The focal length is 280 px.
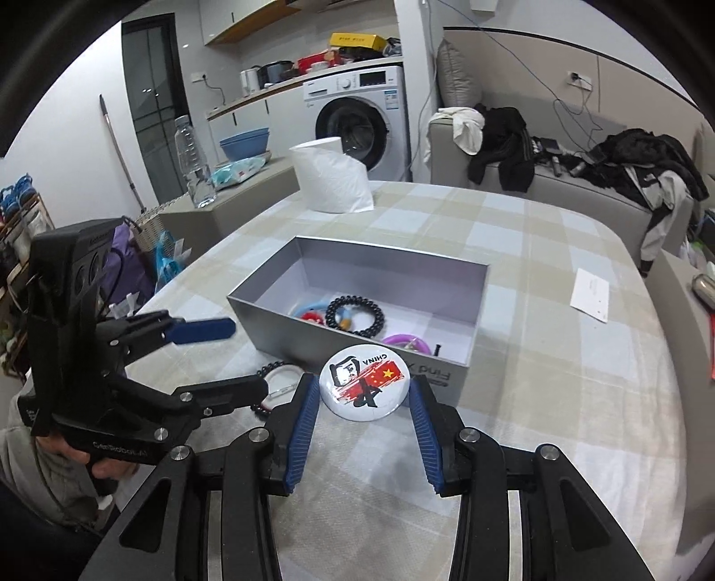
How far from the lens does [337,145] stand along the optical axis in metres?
0.423

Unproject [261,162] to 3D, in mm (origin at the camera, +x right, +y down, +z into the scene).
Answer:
(-281, -399, 628)

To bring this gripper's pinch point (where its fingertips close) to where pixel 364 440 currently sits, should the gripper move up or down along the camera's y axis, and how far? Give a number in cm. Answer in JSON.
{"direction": "down", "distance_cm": 4.8}

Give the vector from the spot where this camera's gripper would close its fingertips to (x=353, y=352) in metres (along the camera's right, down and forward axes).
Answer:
(-0.007, -0.016, 0.004)

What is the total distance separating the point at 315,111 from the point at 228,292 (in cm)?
145.7

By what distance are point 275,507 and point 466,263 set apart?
214 mm

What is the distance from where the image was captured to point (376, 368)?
12.6 centimetres

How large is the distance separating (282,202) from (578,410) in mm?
587

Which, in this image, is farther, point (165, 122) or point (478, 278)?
point (165, 122)

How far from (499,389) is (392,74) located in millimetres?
1441

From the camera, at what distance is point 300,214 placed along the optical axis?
45.9 centimetres

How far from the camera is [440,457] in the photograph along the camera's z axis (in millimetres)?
68

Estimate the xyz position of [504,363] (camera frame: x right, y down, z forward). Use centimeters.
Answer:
(10.9, 4.1, 19.4)

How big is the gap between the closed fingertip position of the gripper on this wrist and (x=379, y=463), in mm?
64

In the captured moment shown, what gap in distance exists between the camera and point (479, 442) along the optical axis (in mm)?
70

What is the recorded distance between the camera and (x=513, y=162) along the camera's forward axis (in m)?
0.912

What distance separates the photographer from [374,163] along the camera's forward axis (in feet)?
4.311

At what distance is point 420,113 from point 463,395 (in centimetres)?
139.9

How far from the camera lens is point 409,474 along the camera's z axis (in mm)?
146

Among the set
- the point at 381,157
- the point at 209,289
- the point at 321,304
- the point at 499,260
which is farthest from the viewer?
the point at 381,157

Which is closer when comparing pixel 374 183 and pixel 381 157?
pixel 374 183

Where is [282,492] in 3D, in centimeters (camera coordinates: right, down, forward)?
(-2.3, 5.1, 6.2)

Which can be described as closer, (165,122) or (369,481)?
(369,481)

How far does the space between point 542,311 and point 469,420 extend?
5.49 inches

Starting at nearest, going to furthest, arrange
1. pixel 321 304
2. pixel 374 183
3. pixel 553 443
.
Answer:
pixel 553 443 → pixel 321 304 → pixel 374 183

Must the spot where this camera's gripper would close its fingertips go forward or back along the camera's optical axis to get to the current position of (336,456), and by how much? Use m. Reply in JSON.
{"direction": "forward", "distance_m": 0.031}

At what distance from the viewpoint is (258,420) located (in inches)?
7.19
